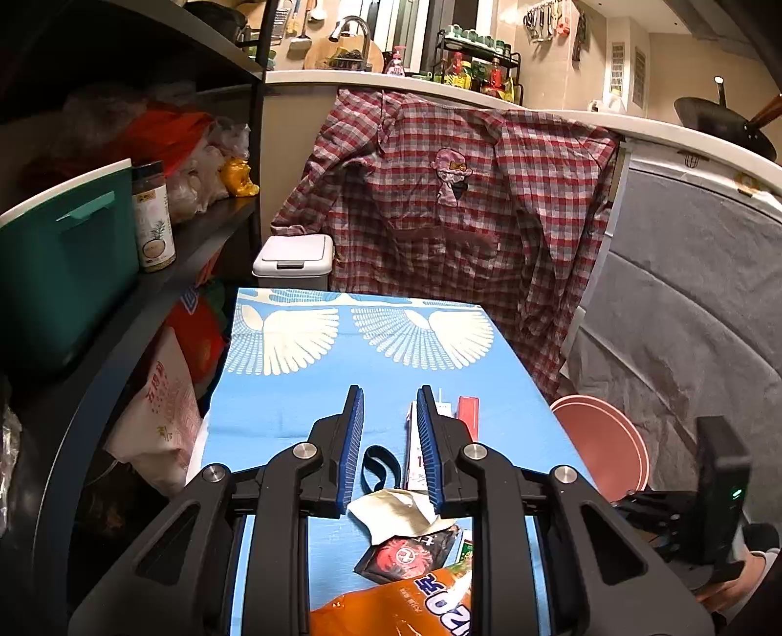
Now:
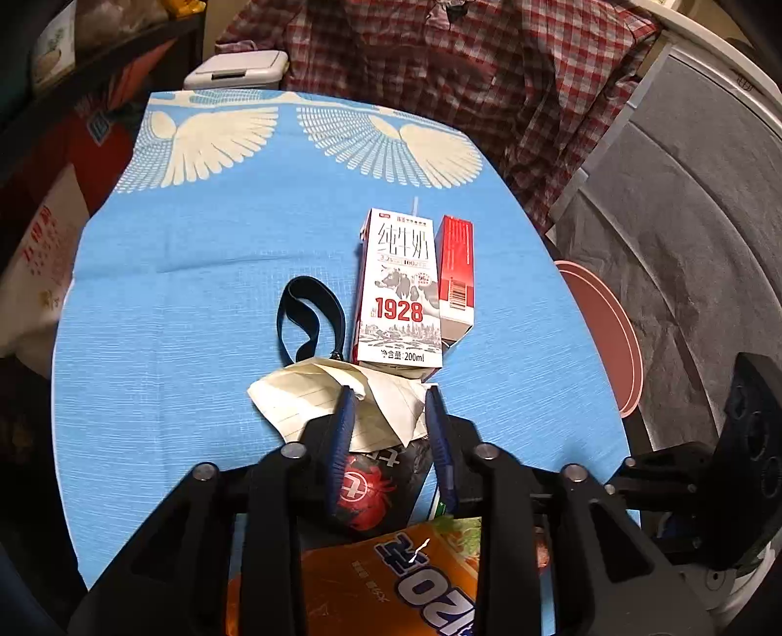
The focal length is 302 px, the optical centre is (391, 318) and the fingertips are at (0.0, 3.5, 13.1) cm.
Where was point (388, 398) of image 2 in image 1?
[425, 505]
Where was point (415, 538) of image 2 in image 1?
[437, 576]
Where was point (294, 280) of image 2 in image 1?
[370, 447]
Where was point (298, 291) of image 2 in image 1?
[372, 453]
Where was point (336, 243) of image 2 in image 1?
[392, 422]
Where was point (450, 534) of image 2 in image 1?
[459, 573]
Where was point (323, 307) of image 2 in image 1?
[387, 463]
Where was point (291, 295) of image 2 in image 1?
[368, 456]
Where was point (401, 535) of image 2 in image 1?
[430, 574]
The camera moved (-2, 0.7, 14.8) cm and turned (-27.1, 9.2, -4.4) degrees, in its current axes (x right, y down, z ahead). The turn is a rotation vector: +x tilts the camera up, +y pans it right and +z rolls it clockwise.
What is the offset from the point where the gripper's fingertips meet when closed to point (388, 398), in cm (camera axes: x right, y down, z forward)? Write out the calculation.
Same point in image 1: (425, 505)
Lens distortion: too large to triangulate
Estimated depth ≈ 13.0 cm
Right of the camera = (x - centre x) * depth / focal length = (388 - 391) * 13.0 / 302 = -0.1 cm
Down from the camera = (y - centre y) * depth / focal length = (398 - 318) * 13.0 / 302 = 3.4 cm
From the fingertips = (right, down, depth) - fingertips = (-0.1, 3.4, 13.0) - (0.0, 3.5, 13.1) = (-0.1, -0.1, -0.1) cm
Would closing now pinch that exact spot? yes
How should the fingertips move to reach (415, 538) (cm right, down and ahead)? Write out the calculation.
Same point in image 1: (437, 576)
Lens distortion: too large to triangulate
Estimated depth ≈ 11.5 cm
Right of the camera ≈ 1.1 cm
Down from the camera ≈ 10.4 cm
From the fingertips = (right, down, depth) - fingertips = (1.1, 10.4, 11.5) - (0.0, 3.5, 13.1) = (1.1, 6.9, -1.6) cm
Would closing now pinch that exact spot? no
